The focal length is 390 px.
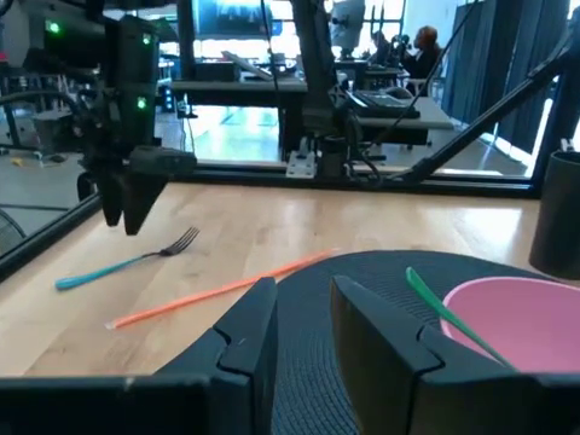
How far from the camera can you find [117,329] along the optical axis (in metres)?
0.340

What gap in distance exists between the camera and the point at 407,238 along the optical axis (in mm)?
541

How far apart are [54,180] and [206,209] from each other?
3409 mm

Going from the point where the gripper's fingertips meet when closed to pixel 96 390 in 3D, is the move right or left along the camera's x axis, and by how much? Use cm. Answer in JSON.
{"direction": "left", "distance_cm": 2.0}

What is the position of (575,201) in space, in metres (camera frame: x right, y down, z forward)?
(0.297, -0.017, 0.424)

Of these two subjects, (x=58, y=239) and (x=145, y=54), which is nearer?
(x=145, y=54)

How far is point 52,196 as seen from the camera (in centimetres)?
299.5

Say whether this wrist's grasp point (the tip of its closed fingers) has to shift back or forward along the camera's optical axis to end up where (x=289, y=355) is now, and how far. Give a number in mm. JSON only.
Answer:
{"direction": "forward", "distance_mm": 210}

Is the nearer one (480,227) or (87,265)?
(87,265)

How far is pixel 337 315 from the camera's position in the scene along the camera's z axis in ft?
0.321

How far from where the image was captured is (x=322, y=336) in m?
0.344

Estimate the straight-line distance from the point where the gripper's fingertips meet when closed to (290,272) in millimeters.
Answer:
341

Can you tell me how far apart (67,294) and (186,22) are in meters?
0.908

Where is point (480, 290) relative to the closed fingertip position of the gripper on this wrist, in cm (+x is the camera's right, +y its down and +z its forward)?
(13.8, 3.4, 18.9)

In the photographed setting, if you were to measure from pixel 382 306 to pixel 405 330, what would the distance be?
0.012 metres

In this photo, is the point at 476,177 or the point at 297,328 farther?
the point at 476,177

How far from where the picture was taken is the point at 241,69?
115.3 centimetres

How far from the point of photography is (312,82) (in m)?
0.641

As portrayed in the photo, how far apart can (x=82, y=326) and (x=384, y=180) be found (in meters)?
0.544

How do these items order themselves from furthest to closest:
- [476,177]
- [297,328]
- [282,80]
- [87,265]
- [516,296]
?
[282,80] > [476,177] > [87,265] > [297,328] > [516,296]

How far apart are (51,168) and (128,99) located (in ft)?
13.071

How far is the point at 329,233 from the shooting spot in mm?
548

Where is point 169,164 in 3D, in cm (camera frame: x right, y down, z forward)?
(-10.9, -4.8, 34.8)

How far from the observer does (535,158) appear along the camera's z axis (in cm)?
70.0

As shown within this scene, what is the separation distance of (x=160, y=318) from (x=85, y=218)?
28.5 centimetres

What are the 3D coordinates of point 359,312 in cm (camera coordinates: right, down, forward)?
(1.5, 2.0, 8.3)

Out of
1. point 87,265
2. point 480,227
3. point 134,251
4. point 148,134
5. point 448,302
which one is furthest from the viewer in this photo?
point 480,227
